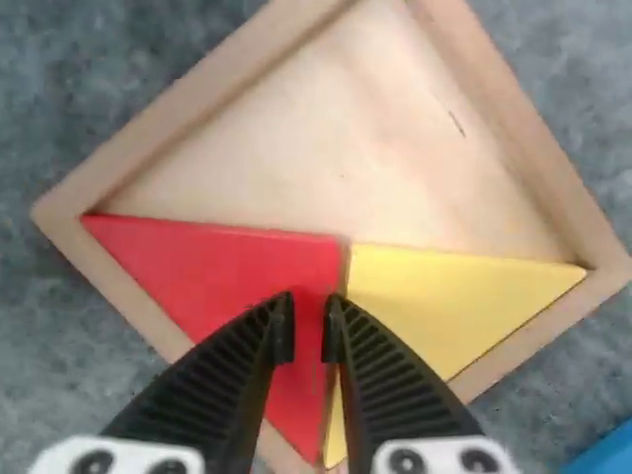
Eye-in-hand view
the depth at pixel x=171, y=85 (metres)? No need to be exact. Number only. 0.12
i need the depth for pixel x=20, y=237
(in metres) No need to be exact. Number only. 0.12
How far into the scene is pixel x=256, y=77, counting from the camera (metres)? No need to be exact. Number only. 0.12
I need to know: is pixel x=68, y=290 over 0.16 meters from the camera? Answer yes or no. no
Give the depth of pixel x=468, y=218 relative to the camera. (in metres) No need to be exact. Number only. 0.13
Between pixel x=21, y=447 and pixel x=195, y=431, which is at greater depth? pixel x=21, y=447
